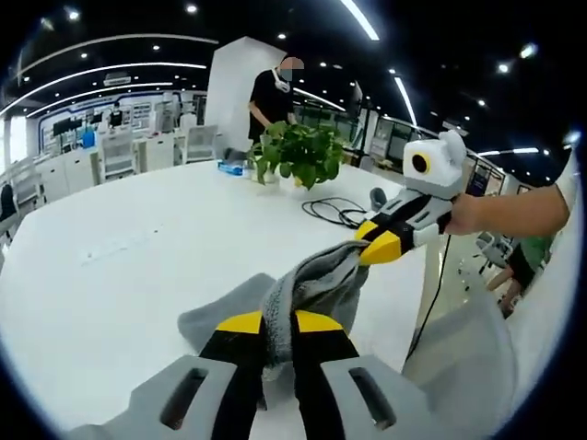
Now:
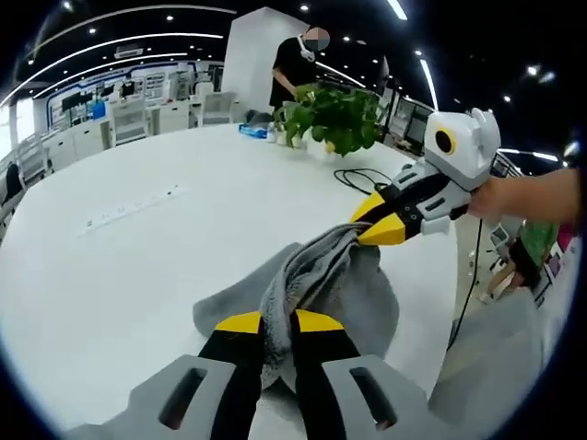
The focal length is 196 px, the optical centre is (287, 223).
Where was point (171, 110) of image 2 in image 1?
[157, 144]
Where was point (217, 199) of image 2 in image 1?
[196, 236]
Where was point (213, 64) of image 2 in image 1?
[197, 94]
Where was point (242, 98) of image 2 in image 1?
[225, 129]
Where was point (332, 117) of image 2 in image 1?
[298, 152]
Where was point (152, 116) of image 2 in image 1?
[139, 149]
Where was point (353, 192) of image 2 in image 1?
[320, 223]
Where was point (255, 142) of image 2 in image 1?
[232, 179]
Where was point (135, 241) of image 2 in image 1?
[130, 271]
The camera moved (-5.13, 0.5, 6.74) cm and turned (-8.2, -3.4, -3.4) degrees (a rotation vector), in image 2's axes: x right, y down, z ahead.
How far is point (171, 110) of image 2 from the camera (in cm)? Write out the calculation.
Match in image 1: (157, 144)
Lens distortion: too large to triangulate
Estimated depth ~ 193.9 cm
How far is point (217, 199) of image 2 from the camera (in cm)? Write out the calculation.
Match in image 1: (196, 236)
Lens distortion: too large to triangulate
Estimated depth ~ 38.6 cm
